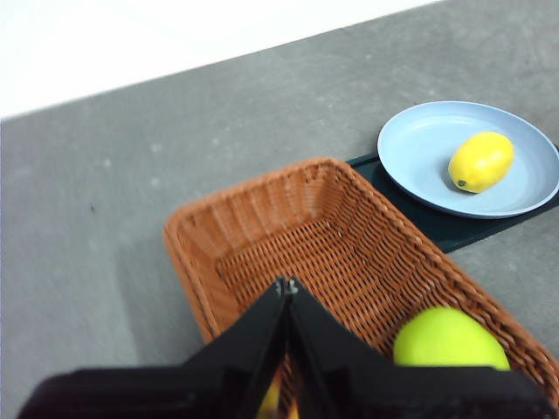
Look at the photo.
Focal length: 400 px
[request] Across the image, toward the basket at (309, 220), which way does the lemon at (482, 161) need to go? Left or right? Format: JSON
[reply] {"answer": "left"}
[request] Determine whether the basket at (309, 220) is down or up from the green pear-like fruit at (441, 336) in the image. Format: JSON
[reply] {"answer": "up"}
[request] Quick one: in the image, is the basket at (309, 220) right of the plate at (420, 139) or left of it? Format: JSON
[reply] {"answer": "left"}
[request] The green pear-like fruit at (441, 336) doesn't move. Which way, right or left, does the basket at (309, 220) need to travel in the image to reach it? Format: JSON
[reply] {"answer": "right"}
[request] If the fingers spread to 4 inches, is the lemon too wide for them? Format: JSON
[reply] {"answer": false}
